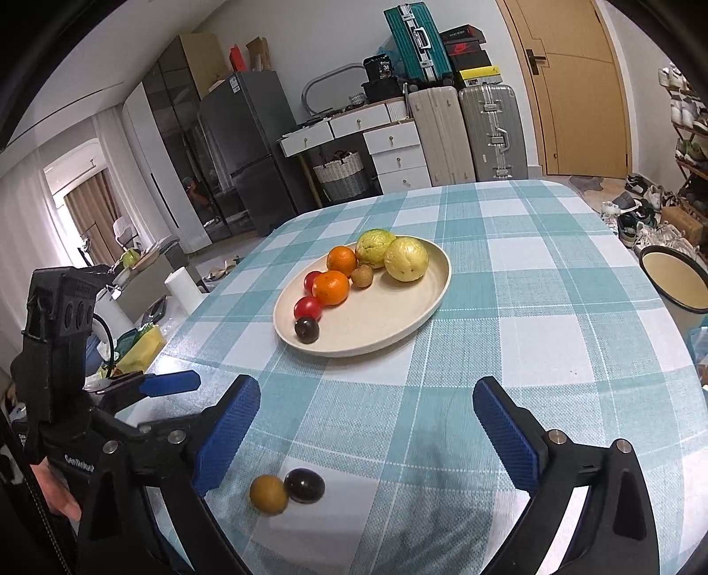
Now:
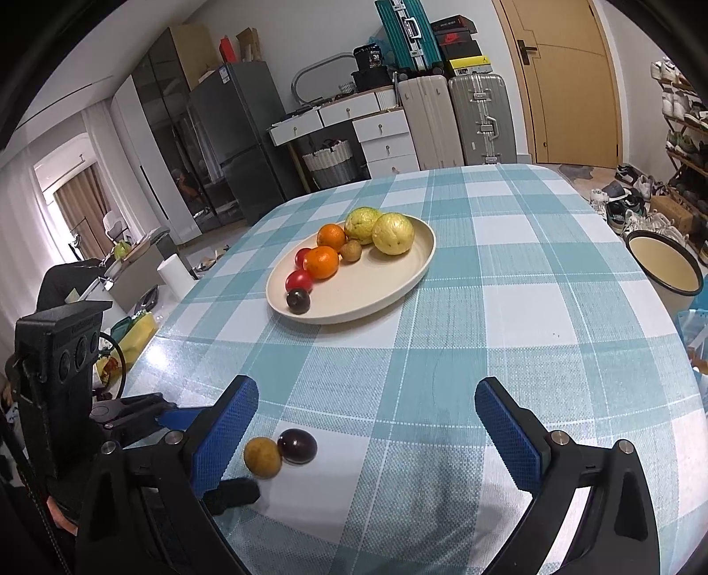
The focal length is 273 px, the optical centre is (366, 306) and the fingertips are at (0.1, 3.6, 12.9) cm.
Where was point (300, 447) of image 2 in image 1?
[308, 488]
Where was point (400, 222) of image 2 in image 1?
[414, 248]
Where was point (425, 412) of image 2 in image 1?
[437, 455]
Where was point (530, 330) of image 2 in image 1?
[547, 367]
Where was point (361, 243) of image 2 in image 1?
[372, 267]
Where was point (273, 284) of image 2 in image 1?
[281, 307]
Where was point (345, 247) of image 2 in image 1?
[356, 271]
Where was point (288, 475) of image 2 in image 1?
[295, 512]
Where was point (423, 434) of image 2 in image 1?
[434, 477]
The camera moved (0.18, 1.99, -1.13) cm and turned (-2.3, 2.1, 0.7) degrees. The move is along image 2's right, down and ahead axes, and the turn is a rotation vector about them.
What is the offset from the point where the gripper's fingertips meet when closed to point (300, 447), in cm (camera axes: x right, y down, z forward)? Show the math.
In image 1: (308, 488)
Lens distortion: too large to triangulate
Depth by eye ≈ 16.0 cm
Right of the camera ≈ -4.4 cm
Down from the camera ≈ 9.4 cm
From the fingertips = (right, down, depth) - fingertips = (-4.4, 9.4, 16.0) - (0.1, 3.6, 12.9) = (-4.5, 5.8, 3.1) cm
If I closed now, would that point be between the fingertips? no
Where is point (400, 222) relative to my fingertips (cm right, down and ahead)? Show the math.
In image 1: (414, 248)
Lens distortion: too large to triangulate
Depth by eye ≈ 29.5 cm
Right of the camera ≈ 3.8 cm
Down from the camera ≈ -9.4 cm
From the fingertips = (right, down, depth) - fingertips = (3.8, -9.4, 29.5) - (0.1, 3.6, 12.9) = (3.7, -13.0, 16.6) cm
If I closed now, would that point be between the fingertips? no
